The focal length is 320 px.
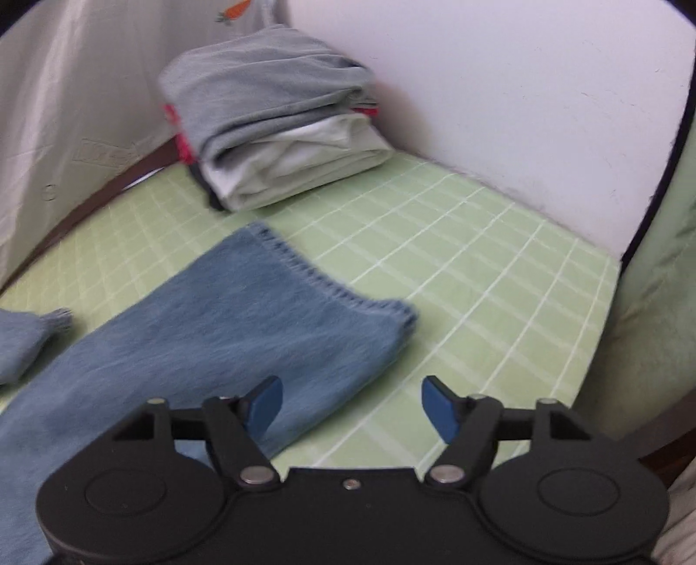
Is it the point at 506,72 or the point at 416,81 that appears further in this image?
the point at 416,81

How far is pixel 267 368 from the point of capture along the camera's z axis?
0.214 metres

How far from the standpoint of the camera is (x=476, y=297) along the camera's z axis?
10.09 inches

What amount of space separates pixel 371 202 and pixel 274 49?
25.2cm

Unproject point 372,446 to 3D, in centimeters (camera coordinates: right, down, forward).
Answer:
(1.1, 9.2, 18.6)

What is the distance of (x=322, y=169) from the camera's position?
356 millimetres

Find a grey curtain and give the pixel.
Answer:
[65, 86]

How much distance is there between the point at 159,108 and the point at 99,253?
0.273 metres

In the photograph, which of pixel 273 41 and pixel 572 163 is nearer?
pixel 572 163

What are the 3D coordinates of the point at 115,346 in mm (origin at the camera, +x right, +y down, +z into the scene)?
(-218, 43, 232)

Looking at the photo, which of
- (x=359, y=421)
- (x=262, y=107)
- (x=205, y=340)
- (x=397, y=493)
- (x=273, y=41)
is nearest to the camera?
(x=397, y=493)

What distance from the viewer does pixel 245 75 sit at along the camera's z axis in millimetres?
267

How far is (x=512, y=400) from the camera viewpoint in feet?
0.645

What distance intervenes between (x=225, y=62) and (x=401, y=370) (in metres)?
0.402

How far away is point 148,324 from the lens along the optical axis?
0.246 meters

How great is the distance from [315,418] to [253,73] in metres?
0.333

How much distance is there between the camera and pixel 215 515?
4.2 cm

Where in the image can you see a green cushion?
(653,304)

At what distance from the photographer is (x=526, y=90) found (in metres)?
0.254
